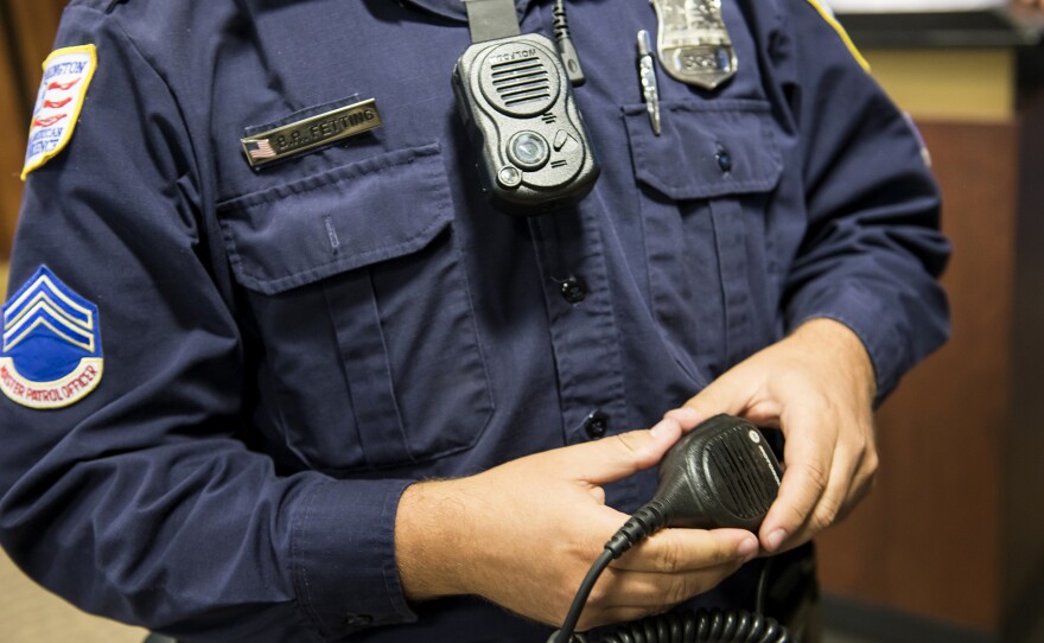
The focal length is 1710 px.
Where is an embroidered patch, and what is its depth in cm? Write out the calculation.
Pixel: (58, 103)
Edges: (24, 179), (83, 45)
Size in the image = sqrt((83 - 24)**2 + (179 - 45)**2) = 146 px
Physical size ~ 7.3 cm
Depth = focal length * physical size / size in the image = 1710 * 7.3 / 146 = 85.5 cm
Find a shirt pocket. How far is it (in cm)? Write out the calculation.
Pixel: (363, 312)
Edges: (328, 172), (399, 464)
Size in the image = sqrt((399 - 328)**2 + (464 - 172)**2) = 301 px
Physical size ~ 15.5 cm
Depth = focal length * physical size / size in the image = 1710 * 15.5 / 301 = 88.1 cm
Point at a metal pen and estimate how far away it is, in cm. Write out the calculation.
Pixel: (649, 80)
Edges: (642, 30), (657, 135)
Size in the image = sqrt((657 - 642)**2 + (135 - 30)**2) = 106 px
Physical size ~ 5.8 cm
Depth = focal length * physical size / size in the image = 1710 * 5.8 / 106 = 93.6 cm
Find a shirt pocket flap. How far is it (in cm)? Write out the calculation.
Pixel: (337, 220)
Edges: (230, 253), (446, 184)
Size in the image = sqrt((446 - 230)**2 + (253 - 184)**2) = 227 px
Physical size ~ 11.6 cm
Depth = focal length * physical size / size in the image = 1710 * 11.6 / 227 = 87.4 cm
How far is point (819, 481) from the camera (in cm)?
86.5
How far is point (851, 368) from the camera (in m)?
0.961
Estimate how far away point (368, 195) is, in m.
0.875
